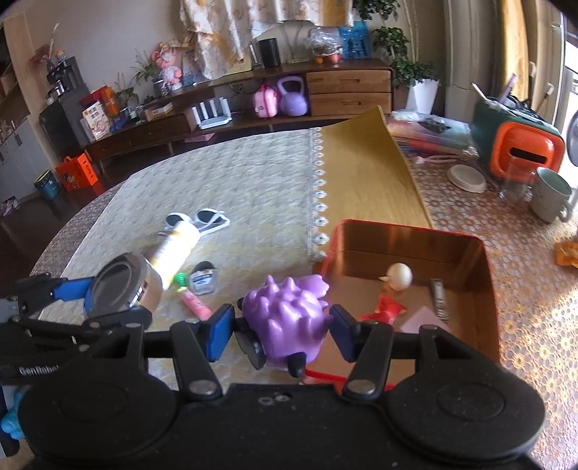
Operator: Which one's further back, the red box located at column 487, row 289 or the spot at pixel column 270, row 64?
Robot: spot at pixel column 270, row 64
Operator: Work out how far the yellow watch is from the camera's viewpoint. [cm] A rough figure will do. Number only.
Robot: not found
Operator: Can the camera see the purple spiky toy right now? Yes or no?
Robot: yes
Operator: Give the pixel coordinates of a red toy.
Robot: column 384, row 310
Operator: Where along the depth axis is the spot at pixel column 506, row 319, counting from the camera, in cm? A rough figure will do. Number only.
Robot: 24
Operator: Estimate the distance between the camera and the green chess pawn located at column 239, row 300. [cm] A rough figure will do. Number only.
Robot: no green chess pawn in this image
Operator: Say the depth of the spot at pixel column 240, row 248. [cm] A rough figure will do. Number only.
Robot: 39
